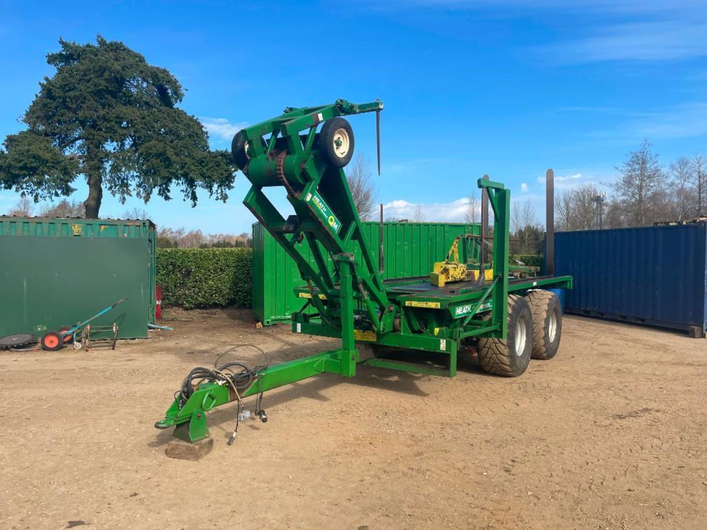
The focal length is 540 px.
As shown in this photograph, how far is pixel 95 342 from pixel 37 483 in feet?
23.6

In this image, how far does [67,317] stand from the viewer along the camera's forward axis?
35.3ft

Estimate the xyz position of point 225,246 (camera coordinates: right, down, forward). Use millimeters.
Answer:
(-5908, -873, 24750)

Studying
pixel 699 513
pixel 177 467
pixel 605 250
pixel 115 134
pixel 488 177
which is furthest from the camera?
pixel 115 134

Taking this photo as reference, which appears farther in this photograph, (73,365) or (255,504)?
(73,365)

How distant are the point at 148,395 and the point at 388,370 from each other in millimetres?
3446

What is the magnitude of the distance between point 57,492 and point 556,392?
5.80 metres

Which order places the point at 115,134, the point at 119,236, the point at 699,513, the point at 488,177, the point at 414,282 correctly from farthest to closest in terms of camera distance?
the point at 115,134
the point at 119,236
the point at 414,282
the point at 488,177
the point at 699,513

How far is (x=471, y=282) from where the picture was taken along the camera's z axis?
8.56 metres

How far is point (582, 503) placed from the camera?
13.3 ft

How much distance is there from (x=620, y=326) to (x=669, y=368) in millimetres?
5004

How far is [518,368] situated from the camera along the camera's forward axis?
7691 mm

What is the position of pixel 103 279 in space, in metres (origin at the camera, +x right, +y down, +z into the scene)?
(-5.08, 0.30, 10.93)

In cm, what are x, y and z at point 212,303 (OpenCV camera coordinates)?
(-410, 111, 1565)

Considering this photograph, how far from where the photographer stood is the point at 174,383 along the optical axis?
24.6 ft

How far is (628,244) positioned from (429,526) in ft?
40.2

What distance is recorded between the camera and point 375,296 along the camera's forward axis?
20.2 feet

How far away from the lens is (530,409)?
6359 millimetres

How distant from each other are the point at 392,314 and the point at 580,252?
10802 mm

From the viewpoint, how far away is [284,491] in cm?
421

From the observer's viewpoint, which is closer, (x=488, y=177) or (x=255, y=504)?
(x=255, y=504)

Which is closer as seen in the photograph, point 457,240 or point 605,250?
point 457,240

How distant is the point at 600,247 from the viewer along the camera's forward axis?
14625mm
